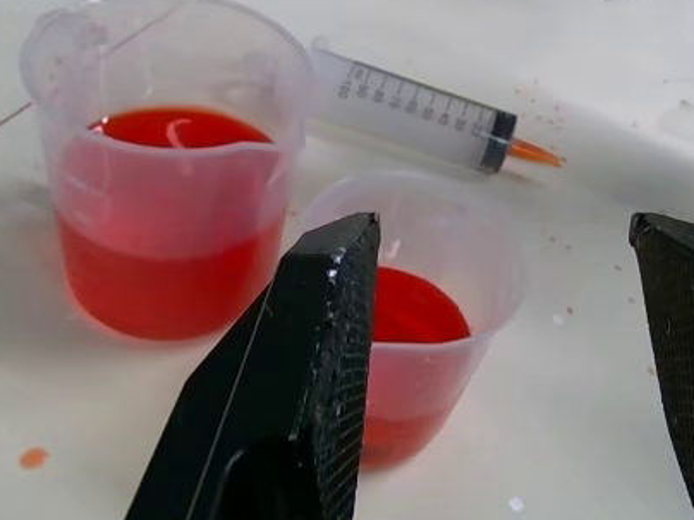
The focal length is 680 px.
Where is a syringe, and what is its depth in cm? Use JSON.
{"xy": [365, 98], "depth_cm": 37.7}
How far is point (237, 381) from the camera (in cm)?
6.4
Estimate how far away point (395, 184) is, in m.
0.253
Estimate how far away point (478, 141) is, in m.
0.380
